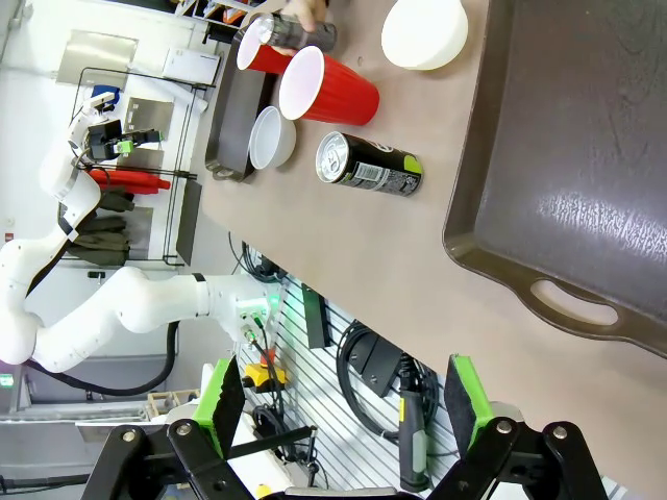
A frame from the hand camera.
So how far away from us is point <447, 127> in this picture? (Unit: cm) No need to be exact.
39

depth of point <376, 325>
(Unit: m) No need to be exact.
0.47

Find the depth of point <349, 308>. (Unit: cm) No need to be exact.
52

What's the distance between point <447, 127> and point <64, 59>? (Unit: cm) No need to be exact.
424

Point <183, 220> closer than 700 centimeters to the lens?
Yes.

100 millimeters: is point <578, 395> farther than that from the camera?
Yes.

